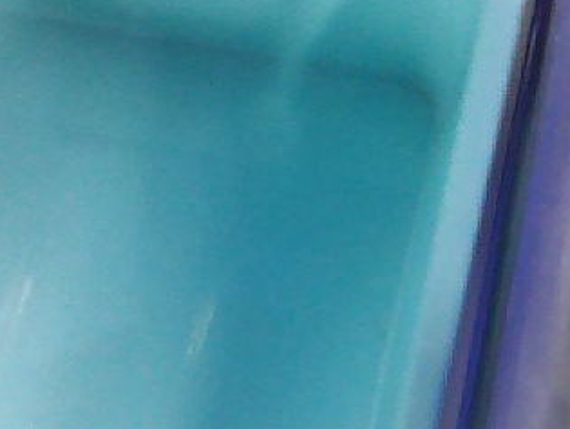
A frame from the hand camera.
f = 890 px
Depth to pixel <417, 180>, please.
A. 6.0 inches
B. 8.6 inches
B.

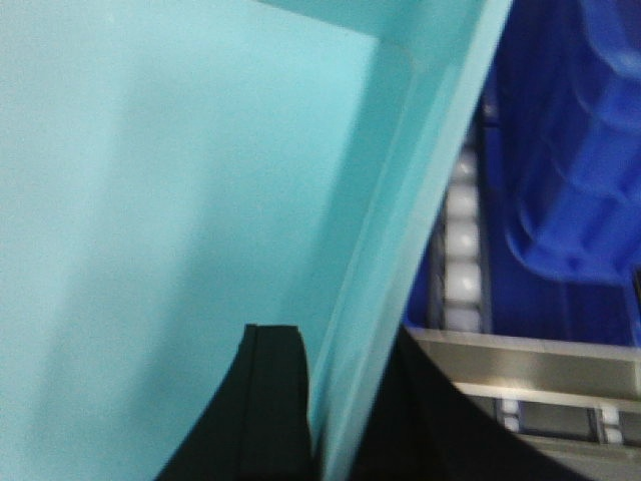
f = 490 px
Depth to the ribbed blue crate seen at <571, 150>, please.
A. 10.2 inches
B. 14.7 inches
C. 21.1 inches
A.

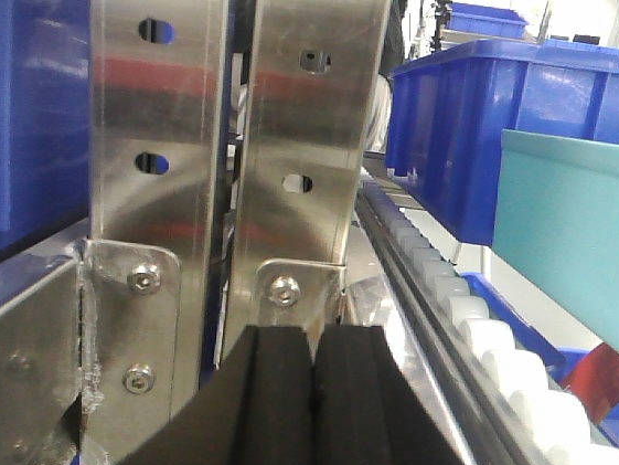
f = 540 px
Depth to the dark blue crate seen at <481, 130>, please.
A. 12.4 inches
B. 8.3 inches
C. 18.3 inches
C.

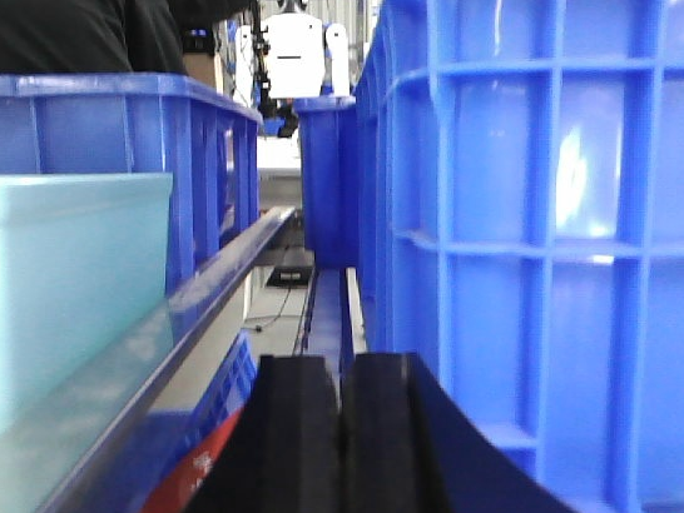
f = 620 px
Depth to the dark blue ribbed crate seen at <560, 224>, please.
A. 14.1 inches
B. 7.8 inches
B.

